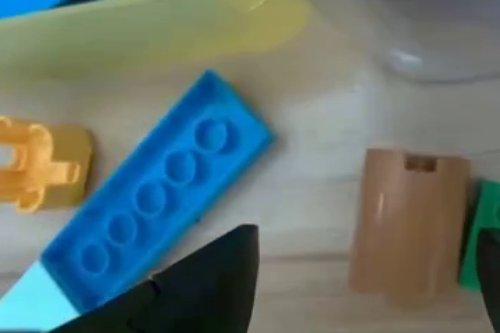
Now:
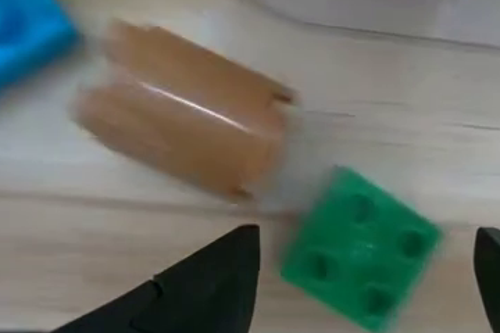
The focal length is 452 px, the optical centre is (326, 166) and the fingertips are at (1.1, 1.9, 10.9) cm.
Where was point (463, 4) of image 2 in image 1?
out of view
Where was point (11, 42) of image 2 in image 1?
[233, 150]
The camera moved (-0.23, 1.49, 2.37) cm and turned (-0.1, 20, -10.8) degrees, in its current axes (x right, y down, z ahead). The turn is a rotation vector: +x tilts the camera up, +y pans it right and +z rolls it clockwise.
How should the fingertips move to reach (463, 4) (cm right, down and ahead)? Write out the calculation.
In image 1: out of view, so can't triangulate
Estimated depth: about 13.4 cm
Right of the camera = (x - centre x) * depth / focal length = (463 - 326) * 13.4 / 452 = 4.1 cm
Down from the camera = (y - centre y) * depth / focal length = (4 - 166) * 13.4 / 452 = -4.8 cm
From the fingertips = (right, down, depth) - fingertips = (4.1, -4.8, 13.4) - (1.1, 1.9, 10.9) = (3.0, -6.7, 2.5) cm
Would the fingertips close on that exact spot? no
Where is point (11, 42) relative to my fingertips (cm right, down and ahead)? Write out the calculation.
In image 1: (233, 150)
Lens distortion: small
Corrected for the turn = (233, 150) rotated by (0.1, -20, 10.8) degrees = (55, 111)
Shift in y = 111 - 42 = 69 px
Pixels from centre = 111 - 166 = -55 px
Depth = (focal length * move down - pixels from centre * move ahead) / shift = (452 * 1.49 - (-55) * 2.37) / 69 = (673.48 - (-130.35)) / 69 = 803.83 / 69 = 11.6 cm
Right of the camera = (x - centre x) * depth / focal length = (11 - 326) * 11.6 / 452 = -8.1 cm
Down from the camera = (y - centre y) * depth / focal length = (42 - 166) * 11.6 / 452 = -3.2 cm
From the fingertips = (right, down, depth) - fingertips = (-8.1, -3.2, 11.6) - (1.1, 1.9, 10.9) = (-9.2, -5.1, 0.7) cm
Would the fingertips close on that exact spot? no
